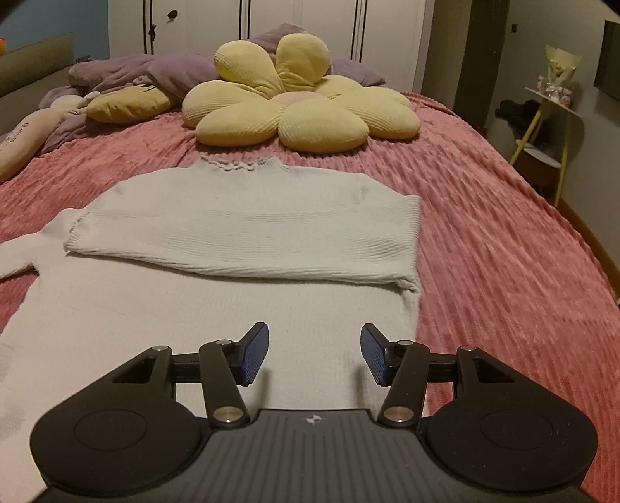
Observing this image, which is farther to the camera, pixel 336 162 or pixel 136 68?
pixel 136 68

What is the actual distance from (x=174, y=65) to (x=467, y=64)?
3.600 m

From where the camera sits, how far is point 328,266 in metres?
0.251

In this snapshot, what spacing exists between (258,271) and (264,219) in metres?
0.079

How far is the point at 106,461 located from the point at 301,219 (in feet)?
0.928

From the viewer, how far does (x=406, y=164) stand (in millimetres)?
418

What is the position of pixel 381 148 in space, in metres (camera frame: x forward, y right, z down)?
(0.449, 0.112, -0.187)

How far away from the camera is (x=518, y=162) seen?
155.0 centimetres

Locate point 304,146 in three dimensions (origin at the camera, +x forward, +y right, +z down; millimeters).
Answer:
(436, -15, -181)

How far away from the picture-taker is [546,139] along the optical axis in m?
1.480

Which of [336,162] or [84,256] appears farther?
[336,162]

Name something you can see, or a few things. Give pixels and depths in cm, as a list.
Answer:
- pink bed (504,231): 31.2 cm

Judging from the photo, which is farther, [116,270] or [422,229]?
[422,229]

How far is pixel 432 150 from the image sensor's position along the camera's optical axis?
47.1cm

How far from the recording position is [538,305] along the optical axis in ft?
0.732

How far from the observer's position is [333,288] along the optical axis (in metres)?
0.238

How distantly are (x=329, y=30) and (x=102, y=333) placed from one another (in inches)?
84.58

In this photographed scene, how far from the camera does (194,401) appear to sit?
0.510ft
